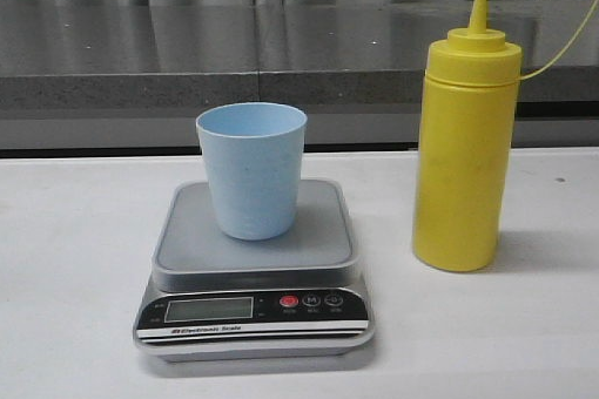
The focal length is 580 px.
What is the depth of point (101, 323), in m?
0.39
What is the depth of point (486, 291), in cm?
41.3
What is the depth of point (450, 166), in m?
0.40
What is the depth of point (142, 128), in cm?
66.2
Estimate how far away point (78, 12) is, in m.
1.22
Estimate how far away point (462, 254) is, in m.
0.43
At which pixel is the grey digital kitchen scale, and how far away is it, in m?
(214, 295), 0.377 m
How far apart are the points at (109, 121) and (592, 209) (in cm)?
51.1
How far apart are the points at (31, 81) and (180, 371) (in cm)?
42.6
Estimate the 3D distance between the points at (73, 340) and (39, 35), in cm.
110.9
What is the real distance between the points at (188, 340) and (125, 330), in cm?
6.6
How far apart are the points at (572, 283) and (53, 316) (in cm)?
36.7
